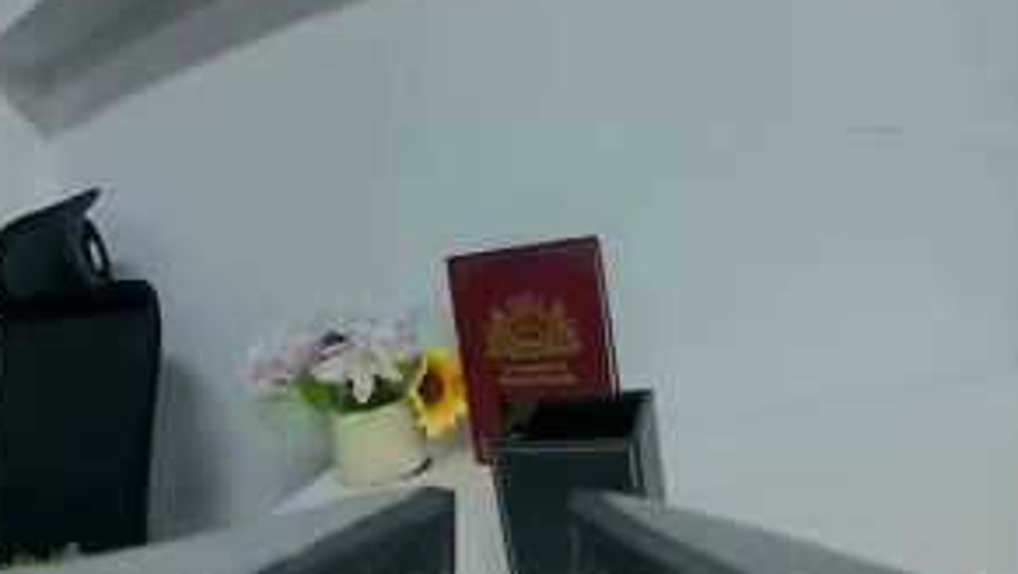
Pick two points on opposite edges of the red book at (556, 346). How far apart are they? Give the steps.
True size: about 15.1 cm
Edge pixels: (463, 361), (609, 339)
Size in the image = sqrt((609 - 463)^2 + (361 - 339)^2) = 148 px
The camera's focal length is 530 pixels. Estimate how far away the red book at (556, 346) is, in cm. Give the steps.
Distance = focal length * true size / size in the image = 530 * 15.1 / 148 = 54.1 cm
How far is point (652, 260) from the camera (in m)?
0.568
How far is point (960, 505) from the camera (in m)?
0.280
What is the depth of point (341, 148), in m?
0.663
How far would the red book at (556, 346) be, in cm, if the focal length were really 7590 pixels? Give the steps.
Distance = focal length * true size / size in the image = 7590 * 15.1 / 148 = 774.4 cm
